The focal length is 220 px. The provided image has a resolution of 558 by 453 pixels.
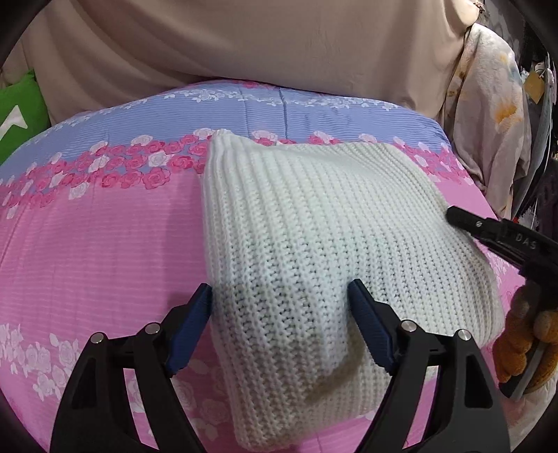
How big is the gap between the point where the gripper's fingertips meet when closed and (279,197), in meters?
0.055

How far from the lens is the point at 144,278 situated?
14.8 cm

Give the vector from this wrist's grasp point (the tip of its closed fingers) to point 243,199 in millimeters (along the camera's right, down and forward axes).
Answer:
(-20, -53, 2)

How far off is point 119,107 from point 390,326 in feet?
1.715

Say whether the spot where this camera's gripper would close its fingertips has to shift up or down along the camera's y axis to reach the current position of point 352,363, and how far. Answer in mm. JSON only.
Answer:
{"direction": "down", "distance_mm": 36}

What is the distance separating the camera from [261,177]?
0.470 feet

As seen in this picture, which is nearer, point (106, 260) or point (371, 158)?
point (106, 260)

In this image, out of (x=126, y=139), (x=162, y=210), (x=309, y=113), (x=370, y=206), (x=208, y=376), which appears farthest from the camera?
(x=309, y=113)

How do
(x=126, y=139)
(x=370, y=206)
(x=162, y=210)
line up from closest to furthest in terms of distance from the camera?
1. (x=370, y=206)
2. (x=162, y=210)
3. (x=126, y=139)

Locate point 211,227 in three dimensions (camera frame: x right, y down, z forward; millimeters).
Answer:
(-41, -1, 132)

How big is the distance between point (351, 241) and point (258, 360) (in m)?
0.085

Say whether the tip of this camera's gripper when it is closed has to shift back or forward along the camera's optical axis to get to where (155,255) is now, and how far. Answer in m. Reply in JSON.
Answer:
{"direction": "forward", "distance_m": 0.032}

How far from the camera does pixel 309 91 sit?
0.463 meters

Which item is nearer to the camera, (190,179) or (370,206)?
(370,206)

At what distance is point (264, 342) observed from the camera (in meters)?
0.094

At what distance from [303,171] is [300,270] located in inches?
3.07

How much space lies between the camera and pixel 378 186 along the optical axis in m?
0.167

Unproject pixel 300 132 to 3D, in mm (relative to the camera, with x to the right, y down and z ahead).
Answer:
(37, -154, 317)

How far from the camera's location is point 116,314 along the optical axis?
12.5 cm

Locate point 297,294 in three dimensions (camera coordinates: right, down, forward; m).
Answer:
(0.010, 0.032, 0.102)

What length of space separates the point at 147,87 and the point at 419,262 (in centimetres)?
64.4

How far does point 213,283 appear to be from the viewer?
11.5cm

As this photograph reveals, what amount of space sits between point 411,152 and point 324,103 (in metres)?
0.218

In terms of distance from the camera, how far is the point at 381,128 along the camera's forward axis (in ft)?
1.271

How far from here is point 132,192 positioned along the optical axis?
19.9 cm

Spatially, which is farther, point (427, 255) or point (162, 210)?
point (162, 210)

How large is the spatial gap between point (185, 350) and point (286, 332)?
0.157 feet
